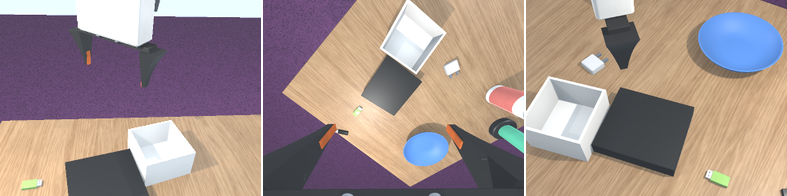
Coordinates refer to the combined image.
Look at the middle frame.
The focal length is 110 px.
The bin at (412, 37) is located 282 mm from the end effector's fingertips.
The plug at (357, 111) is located 300 mm from the end effector's fingertips.
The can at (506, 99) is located 379 mm from the end effector's fingertips.
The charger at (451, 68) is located 304 mm from the end effector's fingertips.
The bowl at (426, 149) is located 423 mm from the end effector's fingertips.
